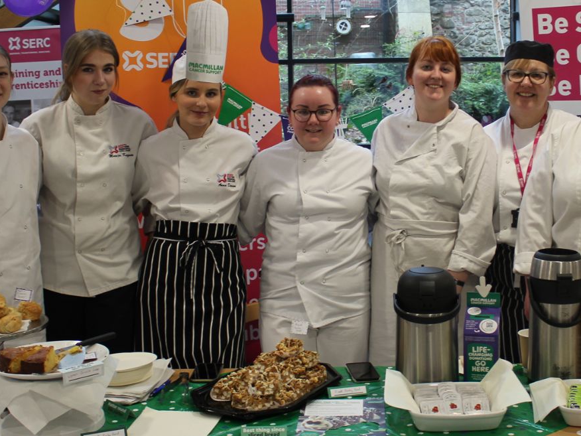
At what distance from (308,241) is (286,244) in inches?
3.9

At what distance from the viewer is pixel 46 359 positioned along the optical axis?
151cm

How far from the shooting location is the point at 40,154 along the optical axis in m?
2.55

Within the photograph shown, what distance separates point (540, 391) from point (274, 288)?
3.92 ft

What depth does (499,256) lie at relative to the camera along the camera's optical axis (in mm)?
2605

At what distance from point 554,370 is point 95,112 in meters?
1.92

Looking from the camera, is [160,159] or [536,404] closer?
[536,404]

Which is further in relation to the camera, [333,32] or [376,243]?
[333,32]

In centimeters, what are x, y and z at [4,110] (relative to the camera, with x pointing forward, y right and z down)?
(503, -219, -82)

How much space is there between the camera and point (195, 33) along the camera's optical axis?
265cm

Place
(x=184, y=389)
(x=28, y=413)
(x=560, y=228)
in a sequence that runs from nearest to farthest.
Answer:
(x=28, y=413) → (x=184, y=389) → (x=560, y=228)

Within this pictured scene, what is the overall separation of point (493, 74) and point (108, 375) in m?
4.31

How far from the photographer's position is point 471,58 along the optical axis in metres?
5.01

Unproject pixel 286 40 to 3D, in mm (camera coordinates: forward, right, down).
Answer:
(4910, -27, -1324)

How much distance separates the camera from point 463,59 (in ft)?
16.5

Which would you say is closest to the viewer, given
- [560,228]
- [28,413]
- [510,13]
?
[28,413]

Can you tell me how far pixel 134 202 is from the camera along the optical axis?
108 inches

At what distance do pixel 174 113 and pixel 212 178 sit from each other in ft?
1.15

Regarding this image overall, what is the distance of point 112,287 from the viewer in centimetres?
260

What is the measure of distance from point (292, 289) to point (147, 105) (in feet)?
4.48

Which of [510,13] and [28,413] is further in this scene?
[510,13]

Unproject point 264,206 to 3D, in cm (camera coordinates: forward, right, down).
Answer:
(265, -10, -5)

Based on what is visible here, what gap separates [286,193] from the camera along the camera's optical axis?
2.55m
